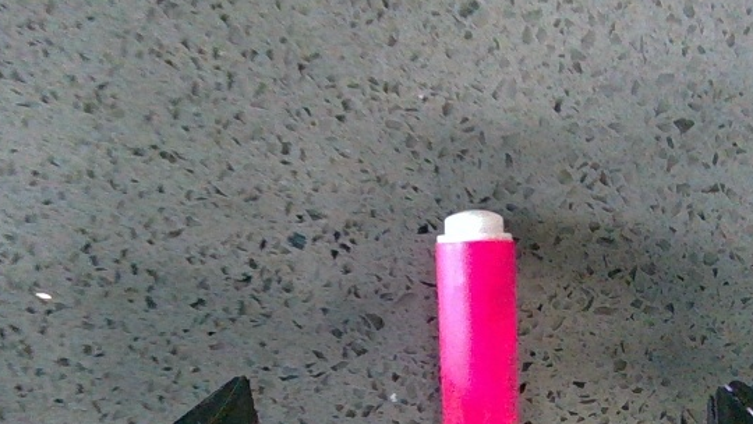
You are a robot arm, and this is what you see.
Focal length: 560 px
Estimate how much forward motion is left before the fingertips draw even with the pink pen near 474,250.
0.6 in.
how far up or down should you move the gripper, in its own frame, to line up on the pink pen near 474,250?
Up 0.8 in.
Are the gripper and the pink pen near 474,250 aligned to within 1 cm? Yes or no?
No.
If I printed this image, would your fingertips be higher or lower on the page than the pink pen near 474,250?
Lower.
